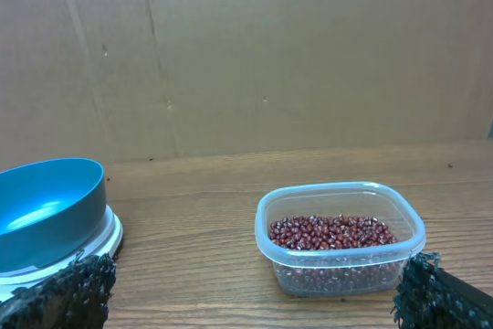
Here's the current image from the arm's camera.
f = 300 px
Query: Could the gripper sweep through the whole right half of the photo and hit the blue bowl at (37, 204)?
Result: no
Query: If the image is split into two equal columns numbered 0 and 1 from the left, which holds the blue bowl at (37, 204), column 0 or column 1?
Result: column 0
